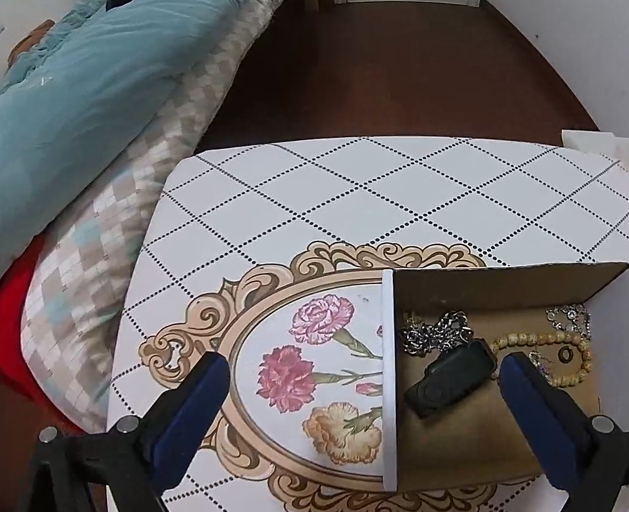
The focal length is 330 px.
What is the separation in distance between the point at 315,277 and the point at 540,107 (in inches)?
49.13

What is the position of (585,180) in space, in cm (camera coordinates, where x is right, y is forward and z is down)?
(28.9, 26.1, -8.5)

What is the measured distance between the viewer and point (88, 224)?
309 millimetres

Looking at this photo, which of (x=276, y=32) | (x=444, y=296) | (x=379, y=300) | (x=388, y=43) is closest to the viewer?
(x=444, y=296)

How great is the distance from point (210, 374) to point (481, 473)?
15.9 centimetres

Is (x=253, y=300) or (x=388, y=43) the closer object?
(x=253, y=300)

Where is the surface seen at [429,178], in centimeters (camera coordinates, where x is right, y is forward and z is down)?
(10.6, 29.0, -7.4)

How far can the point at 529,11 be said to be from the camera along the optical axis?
983mm

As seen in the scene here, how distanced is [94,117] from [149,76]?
0.094 m

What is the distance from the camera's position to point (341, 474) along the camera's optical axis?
0.186 m

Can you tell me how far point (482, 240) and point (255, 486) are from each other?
263 millimetres

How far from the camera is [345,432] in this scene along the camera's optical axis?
0.200 metres

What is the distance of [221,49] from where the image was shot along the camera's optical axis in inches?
20.60

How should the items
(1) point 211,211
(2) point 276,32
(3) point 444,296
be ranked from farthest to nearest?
(2) point 276,32 > (1) point 211,211 > (3) point 444,296

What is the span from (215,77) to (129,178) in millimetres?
257

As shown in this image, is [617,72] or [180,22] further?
[617,72]

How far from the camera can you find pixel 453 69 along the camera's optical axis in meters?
1.113

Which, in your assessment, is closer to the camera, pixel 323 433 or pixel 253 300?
pixel 323 433

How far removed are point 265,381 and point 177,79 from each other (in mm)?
433

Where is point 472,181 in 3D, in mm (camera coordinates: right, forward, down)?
(148, 281, -72)

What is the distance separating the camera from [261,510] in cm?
18.0

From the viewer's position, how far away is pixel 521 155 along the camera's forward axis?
288mm

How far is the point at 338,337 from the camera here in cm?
23.4
